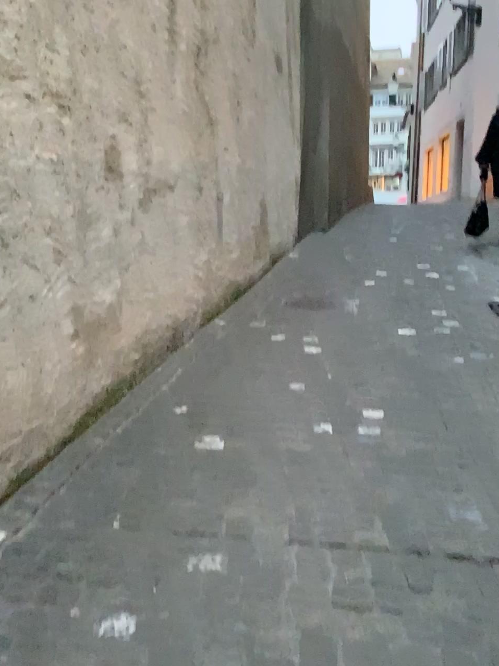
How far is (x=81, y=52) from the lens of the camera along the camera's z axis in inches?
121

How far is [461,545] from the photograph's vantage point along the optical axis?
2.37 meters

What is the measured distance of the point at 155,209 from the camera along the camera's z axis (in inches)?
158

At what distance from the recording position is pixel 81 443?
118 inches

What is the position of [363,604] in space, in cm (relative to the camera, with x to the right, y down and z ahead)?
(28, 67, 207)

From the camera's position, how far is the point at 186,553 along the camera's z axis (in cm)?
228

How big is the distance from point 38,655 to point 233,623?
1.48ft

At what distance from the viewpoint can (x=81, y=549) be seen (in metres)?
2.28

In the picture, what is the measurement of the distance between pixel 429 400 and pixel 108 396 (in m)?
1.35

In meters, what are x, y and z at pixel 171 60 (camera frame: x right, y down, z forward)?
(-0.39, -1.38, 4.20)

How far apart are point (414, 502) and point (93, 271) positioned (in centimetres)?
149

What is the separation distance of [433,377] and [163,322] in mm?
1337

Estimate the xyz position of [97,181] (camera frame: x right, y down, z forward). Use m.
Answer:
(-0.60, -0.59, 3.24)

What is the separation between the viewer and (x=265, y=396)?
11.6 feet

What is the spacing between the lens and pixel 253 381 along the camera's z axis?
146 inches

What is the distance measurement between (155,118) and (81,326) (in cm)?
130

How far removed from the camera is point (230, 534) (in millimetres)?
2397
